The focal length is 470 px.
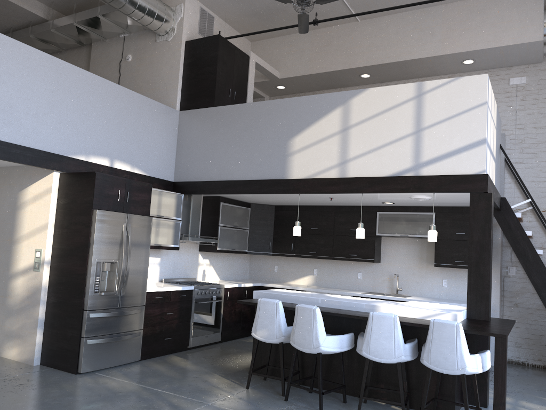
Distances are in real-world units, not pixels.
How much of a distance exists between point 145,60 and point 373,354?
592 centimetres

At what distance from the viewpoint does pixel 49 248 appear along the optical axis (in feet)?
17.8

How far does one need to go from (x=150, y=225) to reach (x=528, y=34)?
5843 mm

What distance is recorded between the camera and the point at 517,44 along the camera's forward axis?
22.2 ft

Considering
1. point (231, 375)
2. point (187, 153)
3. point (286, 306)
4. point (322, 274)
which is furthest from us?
point (322, 274)

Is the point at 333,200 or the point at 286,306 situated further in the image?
the point at 333,200

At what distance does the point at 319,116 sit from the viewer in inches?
239

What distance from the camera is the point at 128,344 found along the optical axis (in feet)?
18.2

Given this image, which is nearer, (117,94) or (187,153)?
(117,94)

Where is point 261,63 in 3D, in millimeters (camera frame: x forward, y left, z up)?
(8120, 206, 2557)

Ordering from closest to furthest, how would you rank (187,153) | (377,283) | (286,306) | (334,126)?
(286,306) → (334,126) → (187,153) → (377,283)

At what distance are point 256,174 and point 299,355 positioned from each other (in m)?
2.49

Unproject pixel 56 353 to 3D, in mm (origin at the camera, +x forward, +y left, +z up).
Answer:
(5211, 2383, -1556)

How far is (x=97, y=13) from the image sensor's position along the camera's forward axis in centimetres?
745

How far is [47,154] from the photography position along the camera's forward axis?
5336 mm

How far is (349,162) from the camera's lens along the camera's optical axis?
580 cm

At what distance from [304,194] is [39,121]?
350 centimetres

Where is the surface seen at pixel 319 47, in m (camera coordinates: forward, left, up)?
(8.34, -0.82, 2.91)

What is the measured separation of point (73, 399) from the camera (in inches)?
167

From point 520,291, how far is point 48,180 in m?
6.74

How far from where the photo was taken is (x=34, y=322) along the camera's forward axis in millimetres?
5339

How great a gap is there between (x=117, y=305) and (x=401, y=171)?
3.61m

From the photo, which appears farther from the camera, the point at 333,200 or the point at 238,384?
the point at 333,200
